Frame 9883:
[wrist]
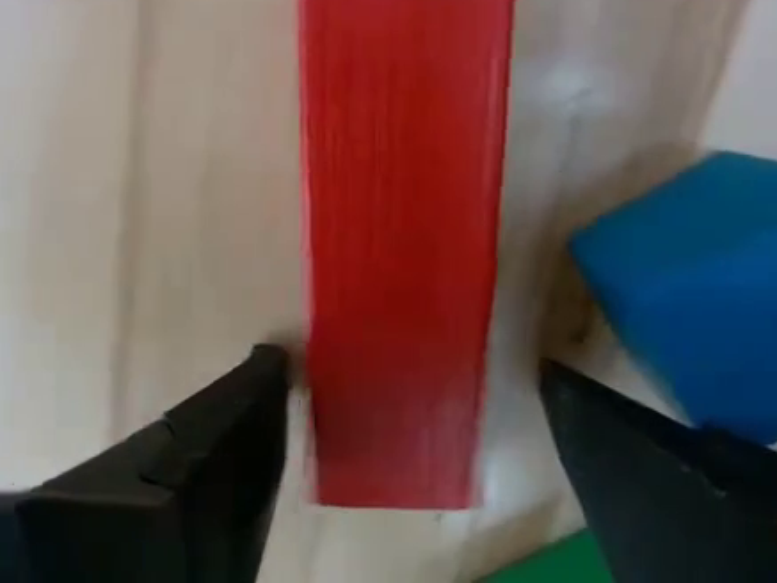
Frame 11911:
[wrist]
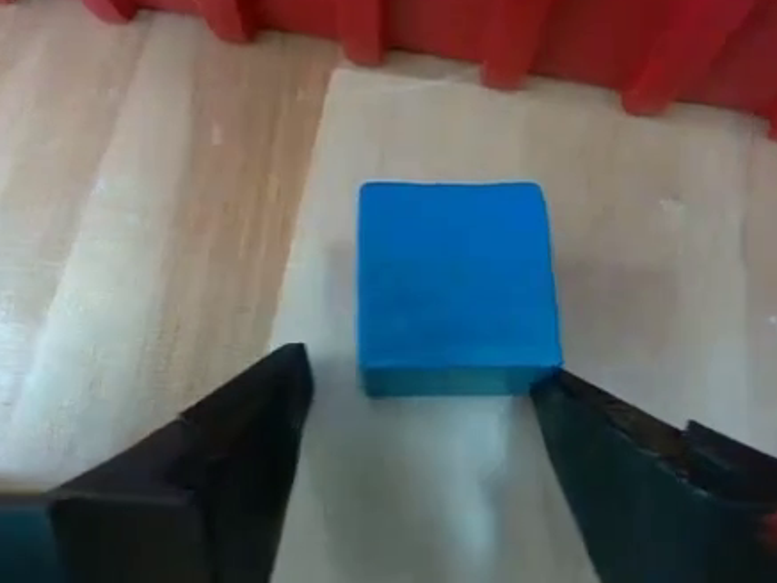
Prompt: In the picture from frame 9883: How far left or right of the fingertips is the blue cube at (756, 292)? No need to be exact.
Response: Around 40 millimetres right.

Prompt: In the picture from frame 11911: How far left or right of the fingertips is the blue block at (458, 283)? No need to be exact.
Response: That's 5 millimetres right.

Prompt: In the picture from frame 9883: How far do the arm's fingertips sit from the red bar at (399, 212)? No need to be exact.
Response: That's about 38 millimetres.

